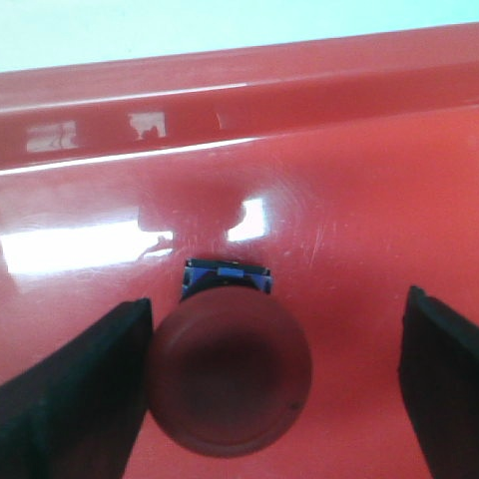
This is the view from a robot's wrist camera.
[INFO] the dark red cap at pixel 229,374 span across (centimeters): 3.7
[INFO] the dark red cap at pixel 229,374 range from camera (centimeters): 10.9
